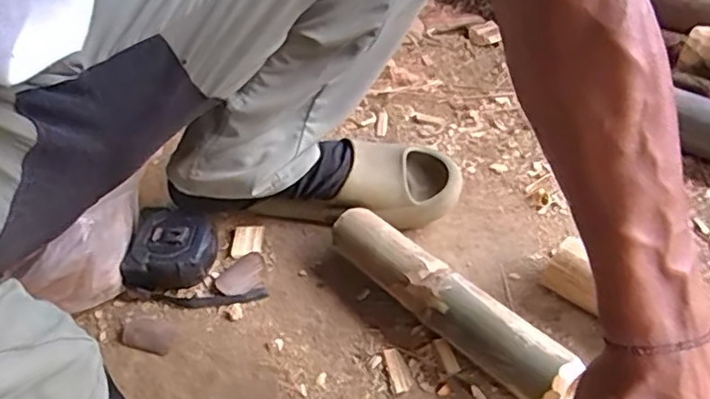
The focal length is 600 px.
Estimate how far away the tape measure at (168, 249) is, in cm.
59.3
